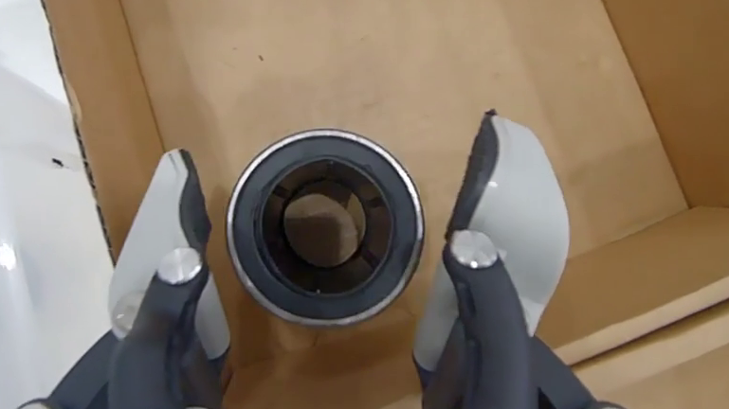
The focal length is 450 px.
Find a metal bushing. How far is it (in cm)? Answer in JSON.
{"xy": [323, 213], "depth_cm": 18.1}
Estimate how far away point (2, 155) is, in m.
0.099
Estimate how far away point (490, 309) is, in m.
0.077
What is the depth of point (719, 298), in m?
0.117
